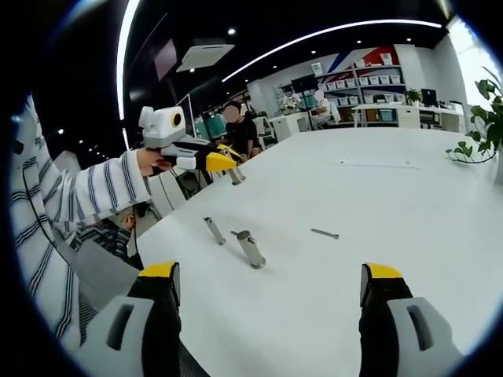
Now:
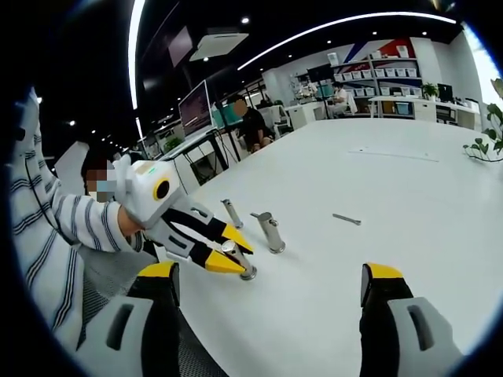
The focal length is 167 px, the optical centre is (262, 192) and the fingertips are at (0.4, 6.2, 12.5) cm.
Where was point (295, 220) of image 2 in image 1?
[274, 235]
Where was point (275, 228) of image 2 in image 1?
[254, 245]
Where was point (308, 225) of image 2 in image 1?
[287, 240]
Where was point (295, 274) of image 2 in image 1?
[276, 288]
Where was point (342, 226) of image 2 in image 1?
[321, 240]
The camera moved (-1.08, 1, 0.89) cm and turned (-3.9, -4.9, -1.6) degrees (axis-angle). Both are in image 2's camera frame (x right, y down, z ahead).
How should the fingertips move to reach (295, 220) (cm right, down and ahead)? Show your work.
In image 1: (274, 235)
Lens distortion: small
Corrected for the turn = (274, 235) rotated by (3.9, 4.9, 1.6) degrees = (287, 224)
Disparity in x = 287 - 295 = -8 px, too small to triangulate
Depth ~ 28.7 cm
Right of the camera ~ 5.8 cm
Down from the camera ~ 4.9 cm
From the fingertips = (right, down, depth) - fingertips = (5.8, 4.9, 28.7) - (0.4, 6.2, 12.5) = (5.4, -1.3, 16.2) cm
Between the fingers? no
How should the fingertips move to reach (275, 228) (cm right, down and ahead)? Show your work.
In image 1: (254, 245)
Lens distortion: small
Corrected for the turn = (254, 245) rotated by (3.9, 4.9, 1.6) degrees = (267, 233)
Disparity in x = 267 - 275 = -8 px, too small to triangulate
Depth ~ 21.7 cm
Right of the camera = (x - centre x) * depth / focal length = (275 - 262) * 21.7 / 167 = 1.7 cm
Down from the camera = (y - centre y) * depth / focal length = (228 - 192) * 21.7 / 167 = 4.7 cm
From the fingertips = (right, down, depth) - fingertips = (1.7, 4.7, 21.7) - (0.4, 6.2, 12.5) = (1.3, -1.5, 9.2) cm
Between the fingers? no
